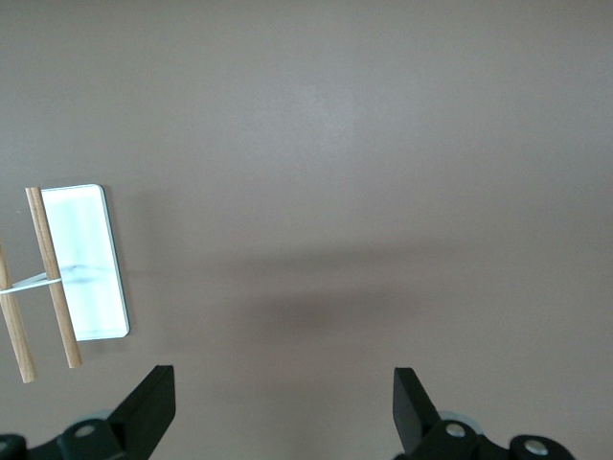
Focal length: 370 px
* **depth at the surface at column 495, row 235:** 53.6 cm
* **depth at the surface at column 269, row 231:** 55.1 cm
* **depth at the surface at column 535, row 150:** 51.4 cm
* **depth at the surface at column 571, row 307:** 54.9 cm
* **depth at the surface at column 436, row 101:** 50.9 cm
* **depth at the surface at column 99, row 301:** 57.9 cm
